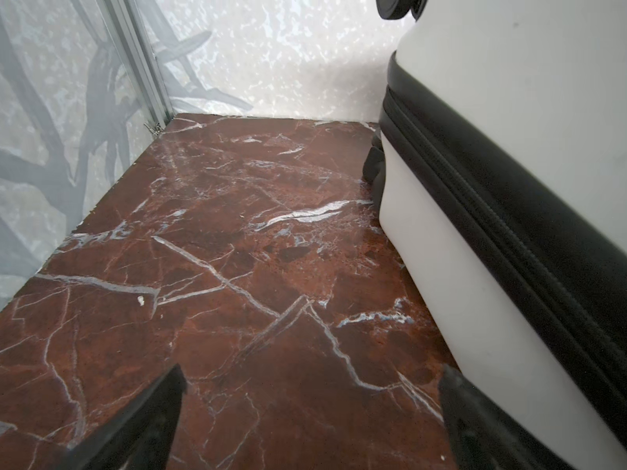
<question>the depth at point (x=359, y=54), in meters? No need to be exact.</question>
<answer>0.37 metres</answer>
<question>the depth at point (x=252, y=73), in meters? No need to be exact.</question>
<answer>0.39 metres</answer>
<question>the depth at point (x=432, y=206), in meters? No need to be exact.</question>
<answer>0.15 metres</answer>
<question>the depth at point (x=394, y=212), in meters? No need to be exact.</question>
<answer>0.20 metres</answer>
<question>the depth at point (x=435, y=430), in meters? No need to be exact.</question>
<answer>0.15 metres</answer>
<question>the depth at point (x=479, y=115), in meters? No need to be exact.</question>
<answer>0.11 metres</answer>
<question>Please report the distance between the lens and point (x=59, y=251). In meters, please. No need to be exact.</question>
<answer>0.23 metres</answer>
